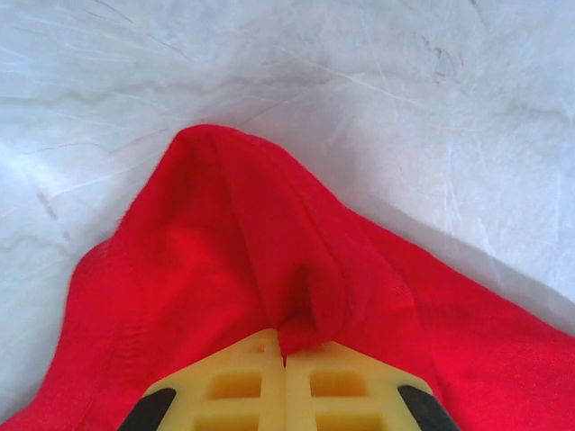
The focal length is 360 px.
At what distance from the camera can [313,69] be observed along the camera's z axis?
102 millimetres

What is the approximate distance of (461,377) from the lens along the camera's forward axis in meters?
0.118

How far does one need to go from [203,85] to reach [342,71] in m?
0.040

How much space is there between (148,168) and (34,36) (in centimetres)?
4.6

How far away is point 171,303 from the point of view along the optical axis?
0.376 ft

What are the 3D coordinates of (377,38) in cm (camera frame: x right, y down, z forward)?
(2.5, -5.0, 9.9)

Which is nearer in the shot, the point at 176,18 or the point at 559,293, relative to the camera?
the point at 176,18

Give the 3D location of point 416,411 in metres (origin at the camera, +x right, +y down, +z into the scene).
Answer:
(0.020, 0.031, 0.056)

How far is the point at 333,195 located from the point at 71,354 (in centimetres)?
10.2

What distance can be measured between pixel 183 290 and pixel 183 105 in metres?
0.058

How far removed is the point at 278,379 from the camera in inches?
2.59

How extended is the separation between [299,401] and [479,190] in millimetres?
92

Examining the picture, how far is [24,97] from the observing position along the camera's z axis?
0.335ft

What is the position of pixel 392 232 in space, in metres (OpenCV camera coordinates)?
(0.036, 0.006, 0.120)

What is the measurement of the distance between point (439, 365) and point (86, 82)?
0.140 meters

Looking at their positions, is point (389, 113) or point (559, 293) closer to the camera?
point (389, 113)

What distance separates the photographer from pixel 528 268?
12.6 cm

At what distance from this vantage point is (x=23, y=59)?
9.9 cm

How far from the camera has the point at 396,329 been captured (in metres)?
0.104

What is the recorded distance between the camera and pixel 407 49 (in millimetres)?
101
